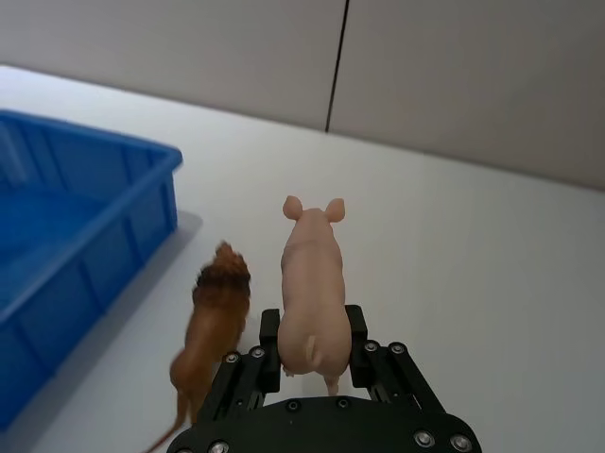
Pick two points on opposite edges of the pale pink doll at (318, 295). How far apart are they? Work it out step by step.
Physical size: about 2.8 cm
Endpoints: (281, 294), (345, 296)
Size in pixels = sqrt((345 - 281)^2 + (296 - 294)^2) = 64 px
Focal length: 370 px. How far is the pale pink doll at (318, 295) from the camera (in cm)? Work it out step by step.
Depth = focal length * physical size / size in pixels = 370 * 2.8 / 64 = 16.2 cm
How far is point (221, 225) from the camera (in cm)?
34.2
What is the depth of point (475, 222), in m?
0.381
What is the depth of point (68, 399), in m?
0.210
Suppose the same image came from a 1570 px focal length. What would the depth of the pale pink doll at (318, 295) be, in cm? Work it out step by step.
Depth = focal length * physical size / size in pixels = 1570 * 2.8 / 64 = 68.7 cm
